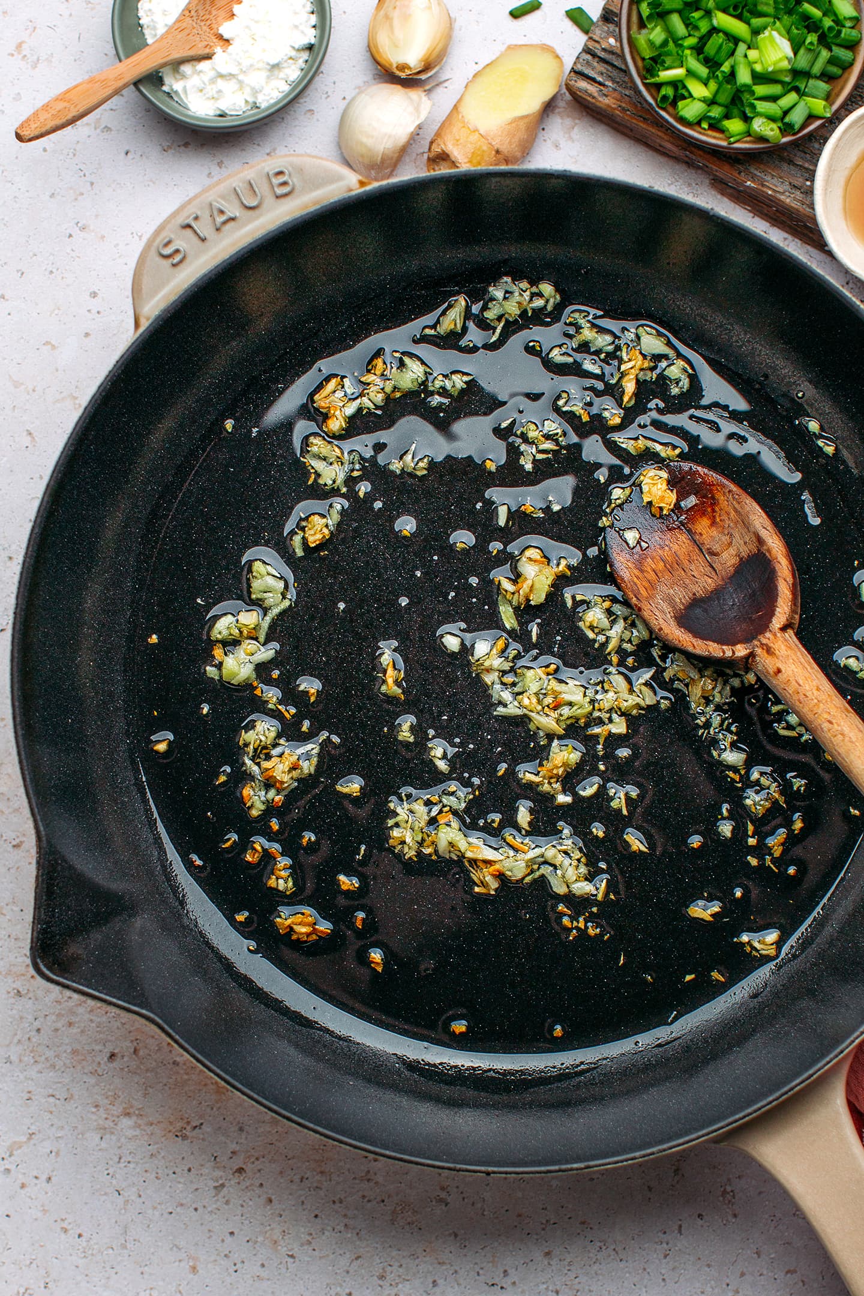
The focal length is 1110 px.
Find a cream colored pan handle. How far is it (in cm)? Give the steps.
Position in the image: (231, 223)
Edges: (132, 285), (339, 164)
Size in pixels = √((339 − 132)² + (285 − 164)²) = 240 px
True size ≈ 7.5 cm
Distance from the camera = focal length × true size / size in pixels = 1110 × 7.5 / 240 = 34.7 cm
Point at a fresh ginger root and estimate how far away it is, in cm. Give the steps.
Position in the image: (498, 110)
Edges: (441, 170), (553, 50)
Size in pixels = √((553 − 441)² + (170 − 50)²) = 164 px
True size ≈ 5.5 cm
Distance from the camera = focal length × true size / size in pixels = 1110 × 5.5 / 164 = 37.2 cm
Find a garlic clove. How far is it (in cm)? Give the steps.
Position in the image: (381, 127)
Edges: (354, 168), (407, 87)
Size in pixels = √((407 − 354)² + (168 − 87)²) = 97 px
True size ≈ 3.2 cm
Distance from the camera = focal length × true size / size in pixels = 1110 × 3.2 / 97 = 36.6 cm
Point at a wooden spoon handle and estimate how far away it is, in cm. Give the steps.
Position in the image: (107, 84)
Edges: (15, 136), (200, 41)
Size in pixels = √((200 − 15)² + (136 − 41)²) = 208 px
True size ≈ 6.7 cm
Distance from the camera = focal length × true size / size in pixels = 1110 × 6.7 / 208 = 35.8 cm
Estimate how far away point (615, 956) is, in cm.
36.3
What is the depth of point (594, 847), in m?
0.361
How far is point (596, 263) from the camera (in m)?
0.369
